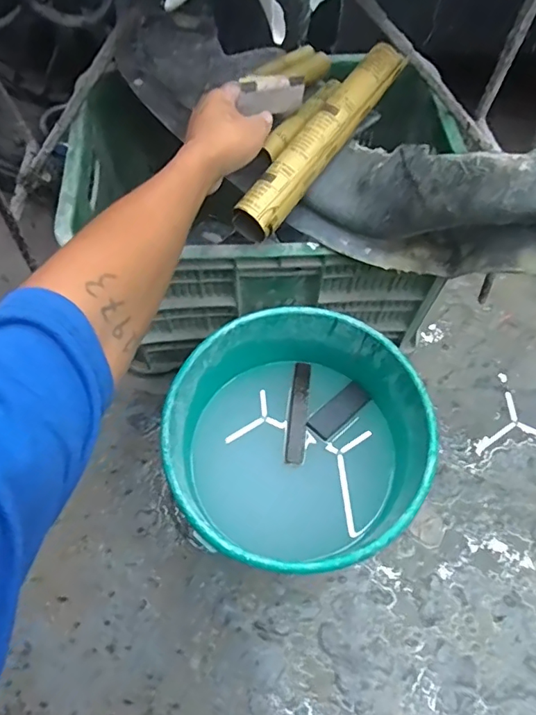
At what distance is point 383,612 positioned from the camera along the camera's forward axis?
0.647 metres

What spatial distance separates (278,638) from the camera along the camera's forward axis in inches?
25.05

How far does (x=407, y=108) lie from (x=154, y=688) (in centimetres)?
85.8

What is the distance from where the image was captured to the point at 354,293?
651 mm

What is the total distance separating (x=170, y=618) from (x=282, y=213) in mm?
521

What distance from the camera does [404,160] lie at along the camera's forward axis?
489mm

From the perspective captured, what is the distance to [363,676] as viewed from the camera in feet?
2.017

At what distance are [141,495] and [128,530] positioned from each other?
0.161 feet

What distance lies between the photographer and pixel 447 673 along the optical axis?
620 mm

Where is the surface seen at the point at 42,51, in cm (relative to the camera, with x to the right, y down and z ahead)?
(-36.4, -49.3, 80.8)

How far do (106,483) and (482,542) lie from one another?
53.1 cm

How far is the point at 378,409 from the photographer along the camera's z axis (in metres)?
0.612

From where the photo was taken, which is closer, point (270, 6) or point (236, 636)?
point (270, 6)

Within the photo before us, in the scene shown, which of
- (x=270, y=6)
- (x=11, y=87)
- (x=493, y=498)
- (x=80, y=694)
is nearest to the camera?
(x=270, y=6)

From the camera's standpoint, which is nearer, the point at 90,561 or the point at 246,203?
the point at 246,203

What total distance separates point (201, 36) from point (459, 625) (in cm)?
86.1

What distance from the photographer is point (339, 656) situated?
2.056 ft

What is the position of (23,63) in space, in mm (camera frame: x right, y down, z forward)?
(-397, -478, 816)

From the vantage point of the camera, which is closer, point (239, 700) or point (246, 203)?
point (246, 203)

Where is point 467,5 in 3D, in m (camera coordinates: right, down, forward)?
(0.324, -0.572, 0.814)

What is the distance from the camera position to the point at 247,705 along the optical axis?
60.6 cm

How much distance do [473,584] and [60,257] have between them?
2.145ft

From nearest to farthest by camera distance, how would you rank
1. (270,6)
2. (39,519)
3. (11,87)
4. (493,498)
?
(39,519) < (270,6) < (493,498) < (11,87)
